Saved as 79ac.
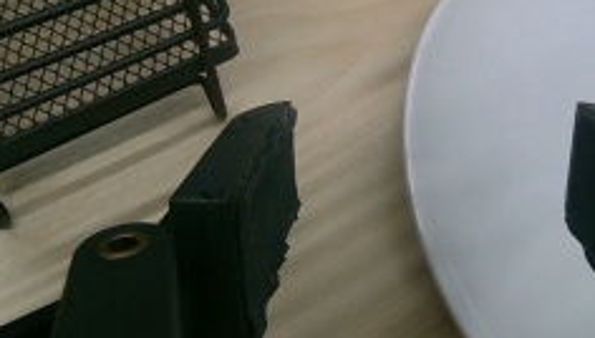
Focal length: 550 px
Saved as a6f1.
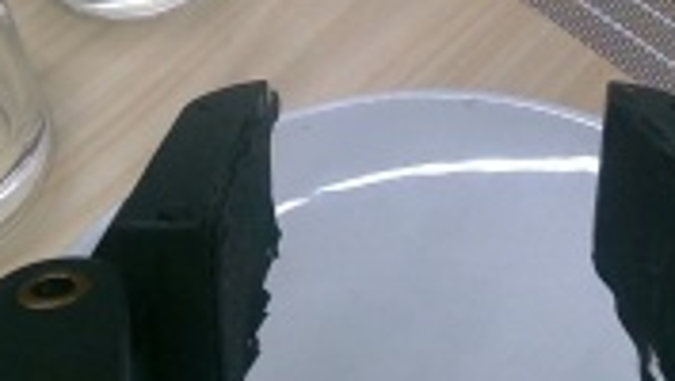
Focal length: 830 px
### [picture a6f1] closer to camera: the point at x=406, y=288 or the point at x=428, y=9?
The point at x=406, y=288

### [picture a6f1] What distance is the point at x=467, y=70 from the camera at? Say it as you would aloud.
Twenty-three centimetres

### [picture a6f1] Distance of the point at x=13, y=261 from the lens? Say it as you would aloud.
Twenty-one centimetres

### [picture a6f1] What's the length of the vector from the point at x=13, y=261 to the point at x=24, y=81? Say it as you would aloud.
Four centimetres

